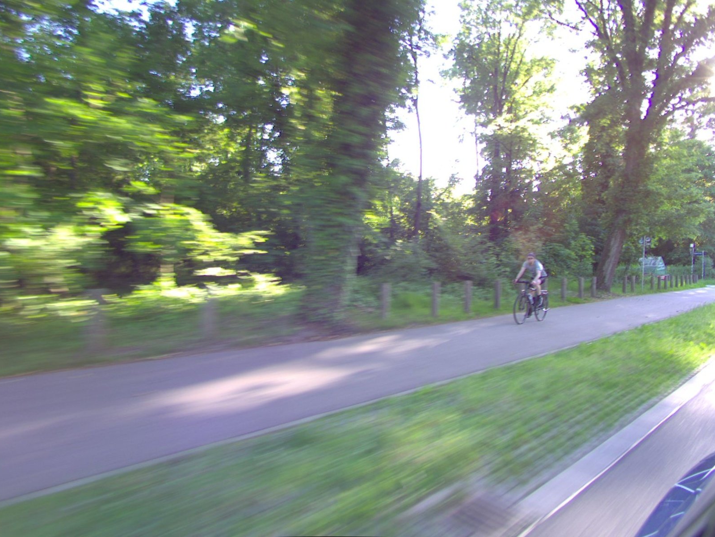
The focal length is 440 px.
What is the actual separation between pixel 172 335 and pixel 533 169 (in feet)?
102

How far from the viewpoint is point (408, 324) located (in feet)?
31.2

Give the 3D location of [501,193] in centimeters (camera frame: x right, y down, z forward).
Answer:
(1112, -558, 3521)

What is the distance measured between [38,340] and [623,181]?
22.3 m

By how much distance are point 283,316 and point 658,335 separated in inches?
291

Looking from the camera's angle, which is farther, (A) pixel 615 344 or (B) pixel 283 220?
(B) pixel 283 220

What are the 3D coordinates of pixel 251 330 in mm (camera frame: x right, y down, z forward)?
(-1777, 1003, 7332)

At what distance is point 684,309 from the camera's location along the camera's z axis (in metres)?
15.3

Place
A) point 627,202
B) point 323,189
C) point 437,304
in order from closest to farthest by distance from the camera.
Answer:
1. point 323,189
2. point 437,304
3. point 627,202

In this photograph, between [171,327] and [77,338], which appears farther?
[171,327]

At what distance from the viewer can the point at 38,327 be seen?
6.15 meters

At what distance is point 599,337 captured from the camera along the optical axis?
892 cm

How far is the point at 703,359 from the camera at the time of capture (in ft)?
24.9

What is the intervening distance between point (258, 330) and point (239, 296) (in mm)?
1736

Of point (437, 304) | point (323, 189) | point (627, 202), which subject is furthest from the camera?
point (627, 202)

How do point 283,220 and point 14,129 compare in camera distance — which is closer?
point 14,129

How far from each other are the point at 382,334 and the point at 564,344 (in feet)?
10.8

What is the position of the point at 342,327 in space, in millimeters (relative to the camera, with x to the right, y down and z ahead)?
(-290, 1053, 8281)

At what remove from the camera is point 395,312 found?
10.3m

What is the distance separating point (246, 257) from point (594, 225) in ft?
74.7

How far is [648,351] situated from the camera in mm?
7781

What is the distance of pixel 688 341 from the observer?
896cm

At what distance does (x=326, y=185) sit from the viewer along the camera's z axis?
7911mm
